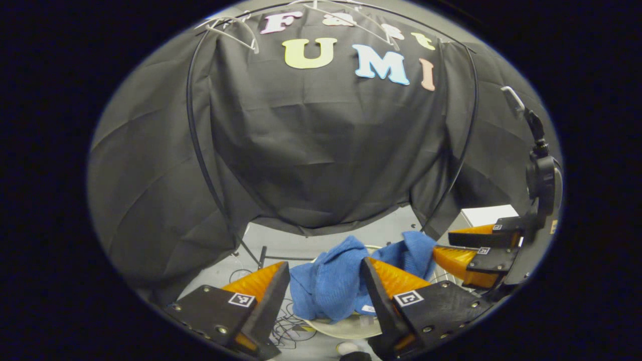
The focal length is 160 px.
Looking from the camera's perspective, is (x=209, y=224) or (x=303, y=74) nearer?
(x=303, y=74)

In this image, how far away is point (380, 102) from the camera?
0.731 m

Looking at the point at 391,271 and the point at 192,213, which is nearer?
the point at 391,271

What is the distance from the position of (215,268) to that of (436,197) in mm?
1918

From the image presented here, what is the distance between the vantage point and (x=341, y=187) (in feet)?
3.351

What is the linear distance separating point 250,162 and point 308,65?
704 mm

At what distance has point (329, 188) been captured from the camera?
1.022 metres

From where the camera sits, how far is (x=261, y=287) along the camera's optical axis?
8.5 centimetres

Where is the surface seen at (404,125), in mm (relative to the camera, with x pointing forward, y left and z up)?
(794, -489, 380)

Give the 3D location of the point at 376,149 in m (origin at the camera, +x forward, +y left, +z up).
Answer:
(0.876, -0.326, 0.218)

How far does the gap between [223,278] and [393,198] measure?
1470 mm

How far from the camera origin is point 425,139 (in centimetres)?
86.5

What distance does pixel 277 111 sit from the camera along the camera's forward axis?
2.419 ft

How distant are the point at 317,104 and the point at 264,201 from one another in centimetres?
80.5

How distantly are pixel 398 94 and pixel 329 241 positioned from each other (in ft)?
3.975

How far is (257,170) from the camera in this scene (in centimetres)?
92.5

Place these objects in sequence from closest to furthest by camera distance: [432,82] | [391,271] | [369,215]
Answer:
1. [391,271]
2. [432,82]
3. [369,215]

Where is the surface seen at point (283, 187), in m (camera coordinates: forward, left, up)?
(1.011, 0.244, -0.038)

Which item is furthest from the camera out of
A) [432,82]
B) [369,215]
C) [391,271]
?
[369,215]

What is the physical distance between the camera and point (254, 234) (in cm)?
117.6

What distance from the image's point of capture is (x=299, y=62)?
59.5 centimetres

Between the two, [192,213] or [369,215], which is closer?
[192,213]

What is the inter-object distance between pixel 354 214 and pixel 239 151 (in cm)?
94.6
